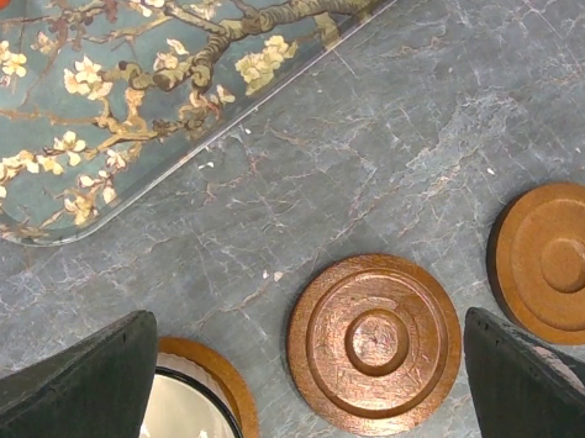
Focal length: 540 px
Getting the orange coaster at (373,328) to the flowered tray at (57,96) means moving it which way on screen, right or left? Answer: Left.
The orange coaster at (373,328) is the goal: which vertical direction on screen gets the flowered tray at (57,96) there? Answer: Down.
